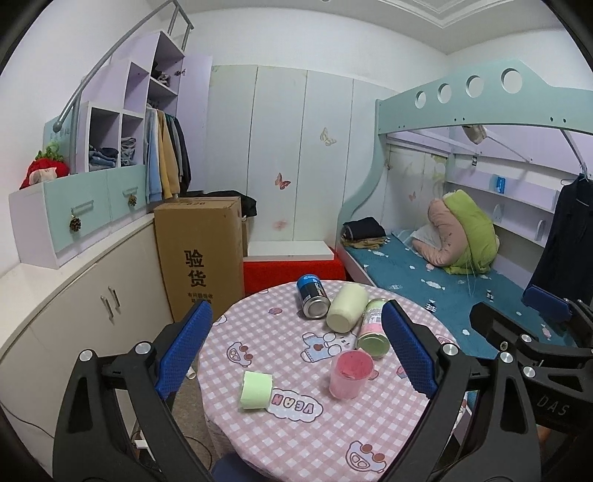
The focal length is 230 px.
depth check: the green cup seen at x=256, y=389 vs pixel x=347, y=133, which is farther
pixel x=347, y=133

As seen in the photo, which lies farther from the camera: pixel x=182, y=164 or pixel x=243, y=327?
pixel x=182, y=164

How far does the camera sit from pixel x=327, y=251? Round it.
1.7 m

